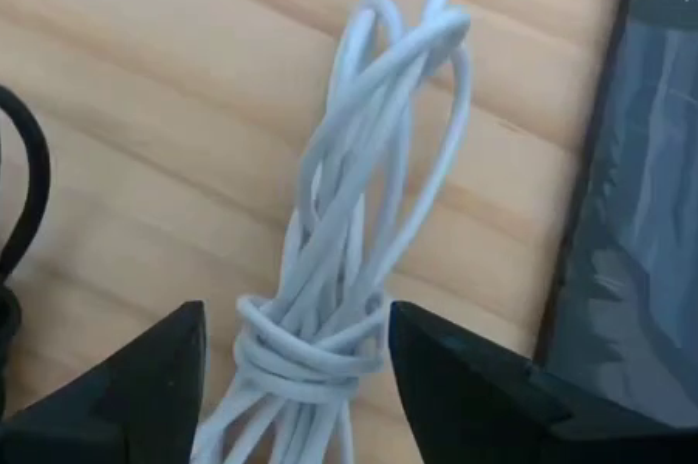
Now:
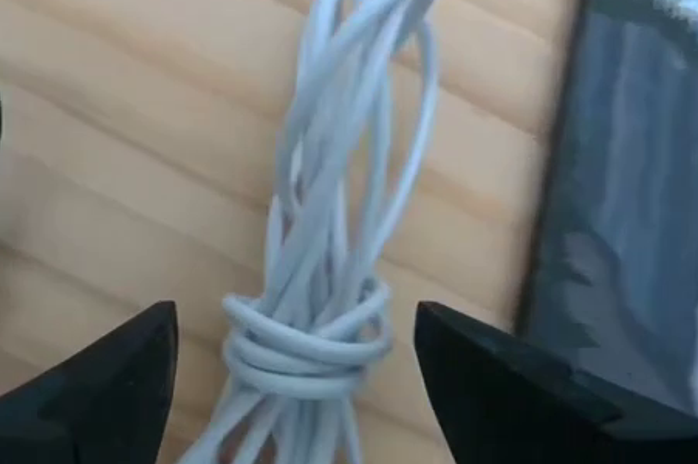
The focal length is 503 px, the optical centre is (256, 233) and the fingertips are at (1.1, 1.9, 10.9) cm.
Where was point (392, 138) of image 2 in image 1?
[409, 167]
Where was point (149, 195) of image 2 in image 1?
[182, 219]
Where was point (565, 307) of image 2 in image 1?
[590, 322]
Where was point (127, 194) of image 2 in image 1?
[164, 219]
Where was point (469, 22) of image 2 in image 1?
[502, 34]
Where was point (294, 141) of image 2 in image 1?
[315, 166]
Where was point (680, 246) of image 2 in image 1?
out of view
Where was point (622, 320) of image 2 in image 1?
[650, 337]
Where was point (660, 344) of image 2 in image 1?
[688, 360]
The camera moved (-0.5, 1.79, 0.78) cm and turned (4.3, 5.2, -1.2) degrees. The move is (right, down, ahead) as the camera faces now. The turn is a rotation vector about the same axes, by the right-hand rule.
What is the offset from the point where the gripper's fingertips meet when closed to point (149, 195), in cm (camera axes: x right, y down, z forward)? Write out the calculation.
In image 1: (182, 219)
Lens distortion: small
Without the rotation = (182, 219) rotated by (-4.3, -5.2, 1.2) degrees = (134, 255)
Disparity in y = 255 - 195 = 60 px
Pixels from centre = 255 - 233 = 22 px
Depth = (focal length * move down - pixels from centre * move ahead) / disparity = (503 * 1.79 - 22 * 0.78) / 60 = (900.37 - 17.16) / 60 = 883.21 / 60 = 14.7 cm
Right of the camera = (x - centre x) * depth / focal length = (149 - 256) * 14.7 / 503 = -3.1 cm
Down from the camera = (y - centre y) * depth / focal length = (195 - 233) * 14.7 / 503 = -1.1 cm
From the fingertips = (right, down, depth) - fingertips = (-3.1, -1.1, 14.7) - (1.1, 1.9, 10.9) = (-4.2, -3.0, 3.8) cm
Would closing now pinch that exact spot? no
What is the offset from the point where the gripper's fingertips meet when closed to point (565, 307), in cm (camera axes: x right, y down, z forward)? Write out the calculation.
In image 1: (590, 322)
Lens distortion: small
Without the rotation = (590, 322) rotated by (-4.3, -5.2, 1.2) degrees = (530, 362)
Disparity in y = 362 - 307 = 55 px
Pixels from centre = 362 - 233 = 129 px
Depth = (focal length * move down - pixels from centre * move ahead) / disparity = (503 * 1.79 - 129 * 0.78) / 55 = (900.37 - 100.62) / 55 = 799.75 / 55 = 14.5 cm
Right of the camera = (x - centre x) * depth / focal length = (565 - 256) * 14.5 / 503 = 8.9 cm
Down from the camera = (y - centre y) * depth / focal length = (307 - 233) * 14.5 / 503 = 2.1 cm
From the fingertips = (right, down, depth) - fingertips = (8.9, 2.1, 14.5) - (1.1, 1.9, 10.9) = (7.8, 0.2, 3.6) cm
Would closing now pinch that exact spot? no
